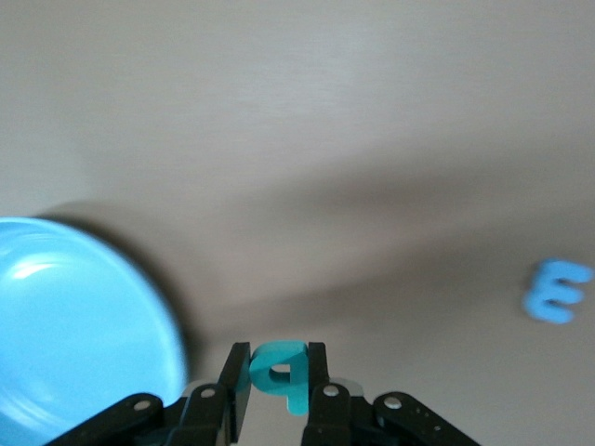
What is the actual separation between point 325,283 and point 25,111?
0.728 ft

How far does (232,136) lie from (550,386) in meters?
0.255

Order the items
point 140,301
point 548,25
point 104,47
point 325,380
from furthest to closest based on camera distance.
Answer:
1. point 140,301
2. point 104,47
3. point 548,25
4. point 325,380

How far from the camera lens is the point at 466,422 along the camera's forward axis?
0.796 ft

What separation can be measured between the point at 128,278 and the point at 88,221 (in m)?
0.057

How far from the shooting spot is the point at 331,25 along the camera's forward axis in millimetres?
194

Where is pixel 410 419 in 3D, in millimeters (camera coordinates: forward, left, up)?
(101, -31, -54)

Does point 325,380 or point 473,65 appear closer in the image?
point 325,380

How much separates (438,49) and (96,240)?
0.225 m

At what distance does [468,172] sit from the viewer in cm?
20.4

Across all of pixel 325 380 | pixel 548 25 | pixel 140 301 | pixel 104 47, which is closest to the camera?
pixel 325 380

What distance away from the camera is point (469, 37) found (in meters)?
0.187

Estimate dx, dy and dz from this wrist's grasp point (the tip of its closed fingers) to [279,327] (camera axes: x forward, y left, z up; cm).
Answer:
(7.9, 0.4, -0.6)

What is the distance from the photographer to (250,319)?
24.4 cm

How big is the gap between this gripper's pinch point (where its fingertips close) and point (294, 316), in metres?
0.076

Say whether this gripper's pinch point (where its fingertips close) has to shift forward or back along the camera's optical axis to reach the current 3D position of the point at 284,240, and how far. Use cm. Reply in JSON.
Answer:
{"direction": "forward", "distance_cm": 6.3}

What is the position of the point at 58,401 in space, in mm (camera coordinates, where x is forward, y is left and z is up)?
(276, 187, -135)

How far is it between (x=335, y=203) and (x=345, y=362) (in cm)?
11.0

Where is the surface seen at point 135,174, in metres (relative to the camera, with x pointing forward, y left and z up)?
(0.230, 0.106, 0.034)

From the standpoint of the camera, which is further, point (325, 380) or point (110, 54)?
point (110, 54)

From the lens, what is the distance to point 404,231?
217mm

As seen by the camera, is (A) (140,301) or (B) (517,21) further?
(A) (140,301)

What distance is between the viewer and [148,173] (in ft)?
0.749

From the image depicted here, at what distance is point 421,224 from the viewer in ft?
0.703

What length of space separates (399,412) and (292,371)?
0.182 feet

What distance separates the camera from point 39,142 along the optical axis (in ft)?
0.764

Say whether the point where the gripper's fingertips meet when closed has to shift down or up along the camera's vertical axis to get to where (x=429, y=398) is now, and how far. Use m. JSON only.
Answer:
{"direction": "down", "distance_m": 0.053}
